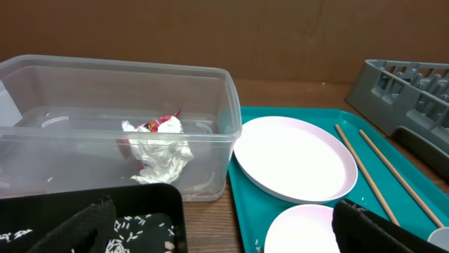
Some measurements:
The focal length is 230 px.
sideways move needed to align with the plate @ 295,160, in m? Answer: right 0.11 metres
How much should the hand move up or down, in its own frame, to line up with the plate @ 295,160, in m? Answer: down 0.13 metres
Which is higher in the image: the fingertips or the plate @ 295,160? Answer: the plate @ 295,160
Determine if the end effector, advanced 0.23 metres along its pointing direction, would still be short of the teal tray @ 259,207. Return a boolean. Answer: false
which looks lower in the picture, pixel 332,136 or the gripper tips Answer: the gripper tips
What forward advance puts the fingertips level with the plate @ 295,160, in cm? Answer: about 23 centimetres
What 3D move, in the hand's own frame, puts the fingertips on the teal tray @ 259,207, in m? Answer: right 0.04 metres / down 0.14 metres / forward 0.14 metres
